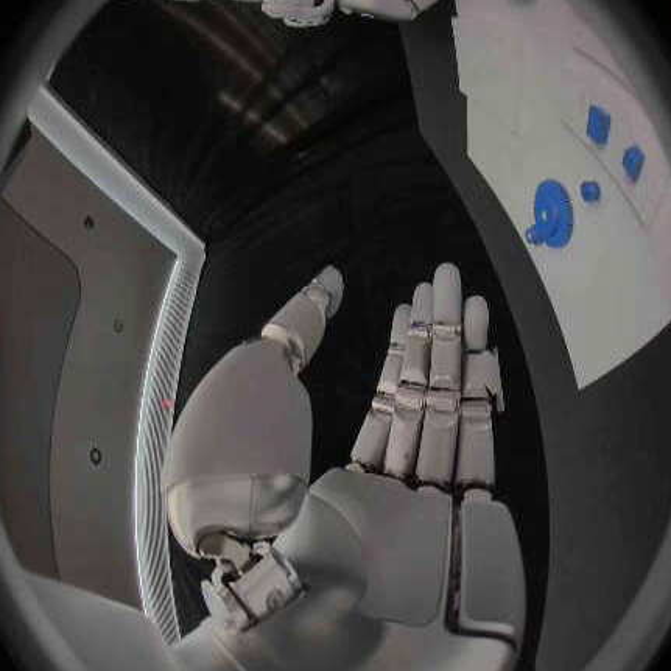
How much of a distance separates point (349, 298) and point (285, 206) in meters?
0.72

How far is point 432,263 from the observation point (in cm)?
67.1

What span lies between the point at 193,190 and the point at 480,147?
66.41 inches

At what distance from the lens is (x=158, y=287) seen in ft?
3.77

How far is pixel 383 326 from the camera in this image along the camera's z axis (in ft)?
2.27

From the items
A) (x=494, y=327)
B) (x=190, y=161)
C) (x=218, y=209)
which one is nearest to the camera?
(x=494, y=327)

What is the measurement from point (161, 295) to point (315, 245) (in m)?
1.14

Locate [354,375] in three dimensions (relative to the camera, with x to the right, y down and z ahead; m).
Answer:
(0.061, 0.106, 0.687)

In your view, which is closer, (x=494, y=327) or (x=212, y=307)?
(x=494, y=327)

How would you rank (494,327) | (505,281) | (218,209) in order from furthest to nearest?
1. (218,209)
2. (494,327)
3. (505,281)

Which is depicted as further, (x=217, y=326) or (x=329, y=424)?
(x=217, y=326)

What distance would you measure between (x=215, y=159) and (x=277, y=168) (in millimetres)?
419

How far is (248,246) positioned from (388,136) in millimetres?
974

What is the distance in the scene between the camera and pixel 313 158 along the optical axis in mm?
1111

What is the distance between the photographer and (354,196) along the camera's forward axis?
92.6 centimetres

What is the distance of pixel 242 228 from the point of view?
1325mm

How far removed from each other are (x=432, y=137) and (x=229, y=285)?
3.875ft

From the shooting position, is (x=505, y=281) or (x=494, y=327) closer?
(x=505, y=281)

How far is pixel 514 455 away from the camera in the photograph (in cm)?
41.8

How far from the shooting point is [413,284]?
0.67m

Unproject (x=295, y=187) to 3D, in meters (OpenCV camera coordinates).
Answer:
(-0.249, -0.728, 1.170)

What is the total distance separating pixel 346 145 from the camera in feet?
3.46

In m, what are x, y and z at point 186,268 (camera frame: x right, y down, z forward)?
(-1.141, -0.422, 1.355)
